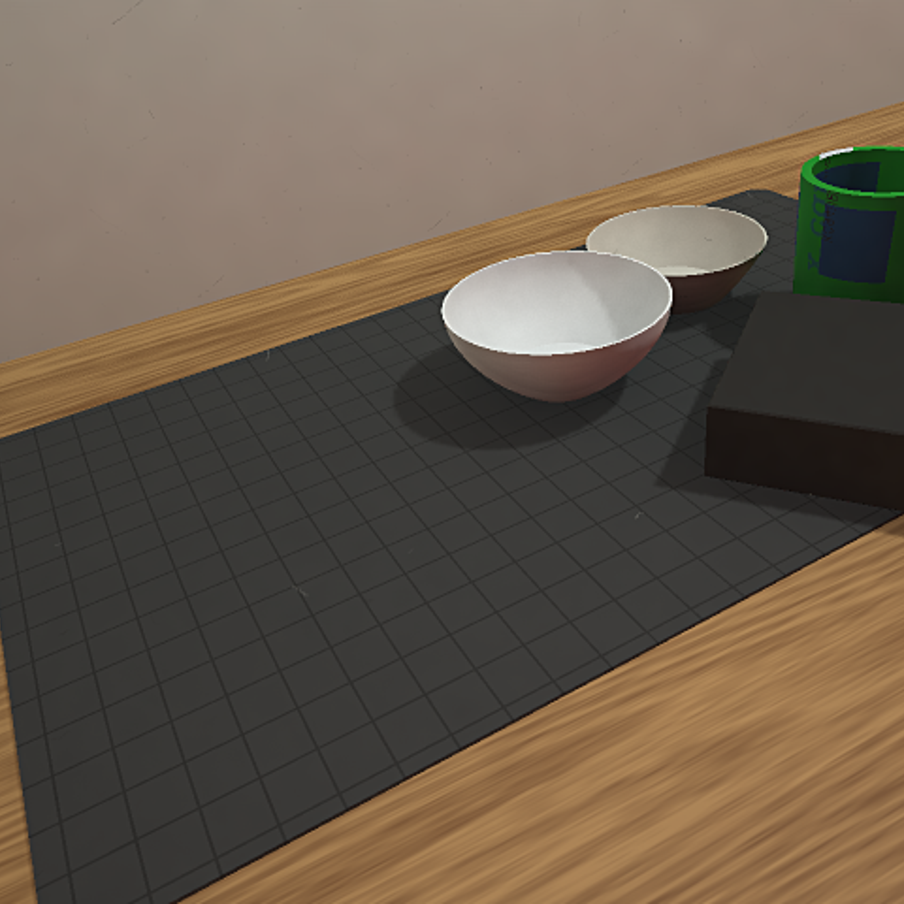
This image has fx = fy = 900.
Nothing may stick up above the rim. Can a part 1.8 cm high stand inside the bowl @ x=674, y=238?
yes

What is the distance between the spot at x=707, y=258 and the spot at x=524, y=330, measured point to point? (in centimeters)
roughly 13.5 cm

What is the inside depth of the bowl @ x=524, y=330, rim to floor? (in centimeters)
roughly 4.0 cm

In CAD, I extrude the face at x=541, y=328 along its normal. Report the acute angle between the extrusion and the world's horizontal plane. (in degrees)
roughly 47 deg

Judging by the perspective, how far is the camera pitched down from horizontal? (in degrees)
roughly 35 deg

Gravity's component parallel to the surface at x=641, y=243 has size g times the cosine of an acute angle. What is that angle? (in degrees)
roughly 34 deg

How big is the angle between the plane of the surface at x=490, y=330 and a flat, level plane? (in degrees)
roughly 49 deg

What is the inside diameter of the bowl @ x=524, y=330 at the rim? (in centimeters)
roughly 10.7 cm

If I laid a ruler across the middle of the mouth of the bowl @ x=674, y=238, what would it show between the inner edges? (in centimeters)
roughly 9.6 cm

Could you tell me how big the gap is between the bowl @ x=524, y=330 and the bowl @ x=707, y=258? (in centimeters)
roughly 1.0 cm

